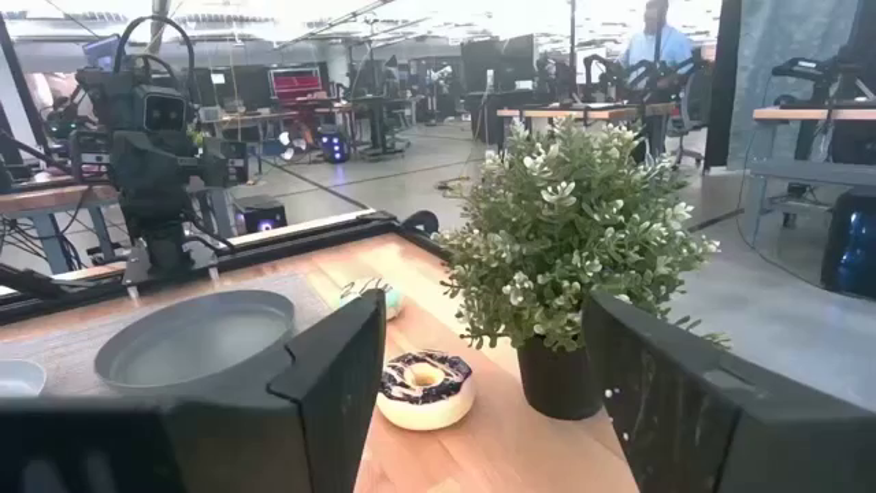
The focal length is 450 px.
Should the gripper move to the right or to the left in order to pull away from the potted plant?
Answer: left
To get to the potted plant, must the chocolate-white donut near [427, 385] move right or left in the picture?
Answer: right
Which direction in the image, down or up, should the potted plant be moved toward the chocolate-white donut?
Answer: down
